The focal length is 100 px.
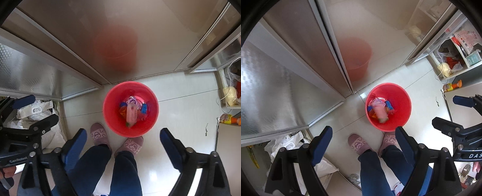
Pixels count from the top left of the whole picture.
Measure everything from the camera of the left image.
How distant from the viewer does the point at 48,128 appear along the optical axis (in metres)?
0.10

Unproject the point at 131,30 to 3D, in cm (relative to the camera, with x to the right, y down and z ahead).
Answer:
(2.0, -14.0, 17.3)

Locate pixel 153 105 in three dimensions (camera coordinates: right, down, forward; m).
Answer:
(0.138, 0.030, 0.400)

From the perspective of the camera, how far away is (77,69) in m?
0.30

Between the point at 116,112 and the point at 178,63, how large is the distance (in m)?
0.37

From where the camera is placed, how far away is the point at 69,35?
0.14m

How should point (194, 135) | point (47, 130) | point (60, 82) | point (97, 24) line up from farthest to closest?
1. point (194, 135)
2. point (60, 82)
3. point (97, 24)
4. point (47, 130)

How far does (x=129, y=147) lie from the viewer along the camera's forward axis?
0.52 metres

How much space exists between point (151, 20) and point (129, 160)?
56.6 cm

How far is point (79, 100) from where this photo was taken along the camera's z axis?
65.5 cm

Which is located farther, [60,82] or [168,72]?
[168,72]

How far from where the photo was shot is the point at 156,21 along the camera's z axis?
0.14 meters

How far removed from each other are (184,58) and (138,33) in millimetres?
261

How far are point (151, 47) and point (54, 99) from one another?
1.938 feet

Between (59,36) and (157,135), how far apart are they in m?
0.61

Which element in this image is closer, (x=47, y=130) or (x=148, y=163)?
(x=47, y=130)

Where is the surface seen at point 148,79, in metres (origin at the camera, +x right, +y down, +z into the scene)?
(0.166, -0.106, 0.564)

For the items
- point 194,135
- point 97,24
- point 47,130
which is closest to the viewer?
point 47,130

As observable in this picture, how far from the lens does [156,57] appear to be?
31.5cm

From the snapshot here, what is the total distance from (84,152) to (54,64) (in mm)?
627

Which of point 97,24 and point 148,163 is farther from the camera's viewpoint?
point 148,163

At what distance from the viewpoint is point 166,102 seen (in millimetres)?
531

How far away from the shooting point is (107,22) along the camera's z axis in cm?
14.1
